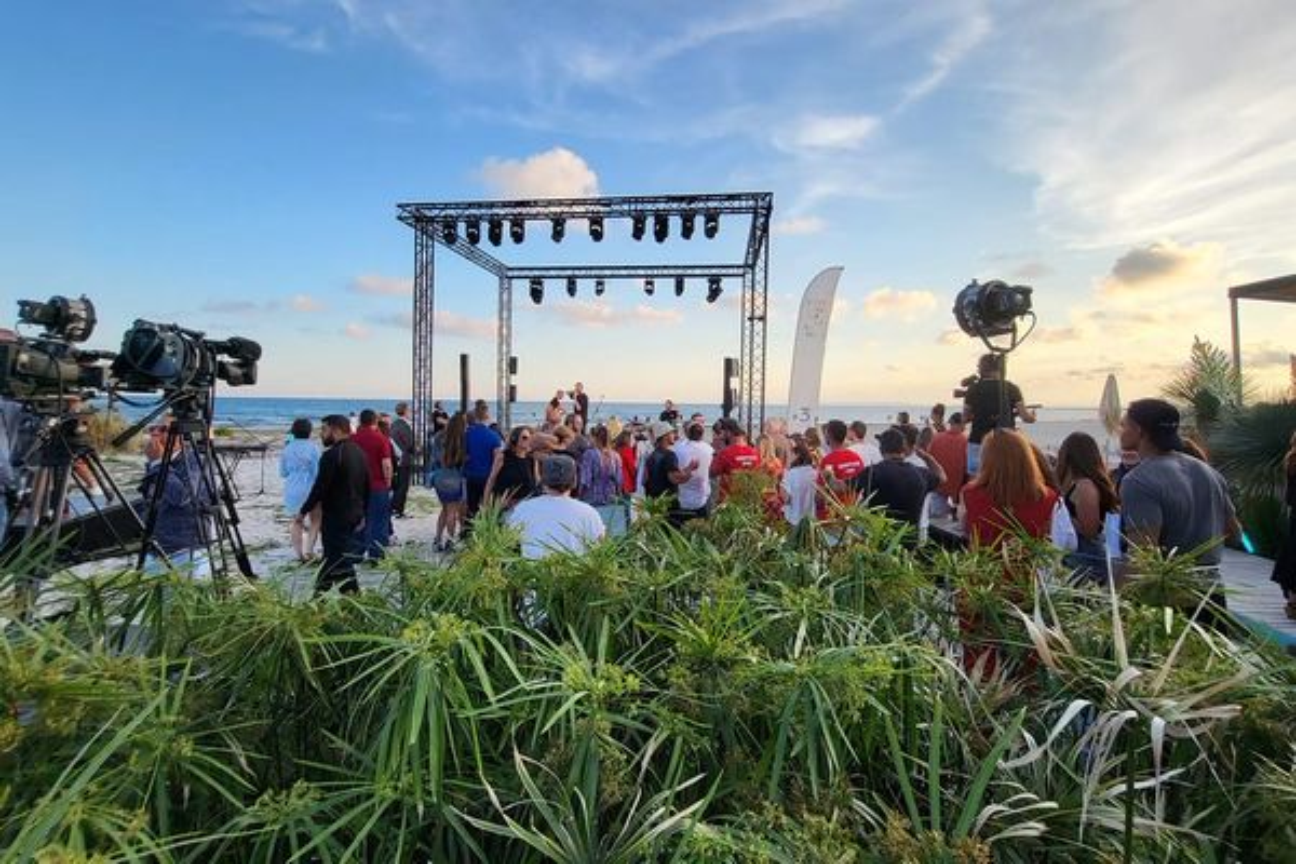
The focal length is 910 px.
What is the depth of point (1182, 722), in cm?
249.9
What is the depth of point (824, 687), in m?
2.488
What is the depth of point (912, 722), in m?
2.632
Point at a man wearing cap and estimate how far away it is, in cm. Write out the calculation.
Location: (1171, 489)
Opposite edges: (1132, 402), (1221, 603)
Span in pixels = √((1221 − 1132)² + (603 − 402)²) = 220 px
Real span ≈ 117.5 cm
Distance = focal length × real span / span in pixels = 910 × 117.5 / 220 = 486.0 cm
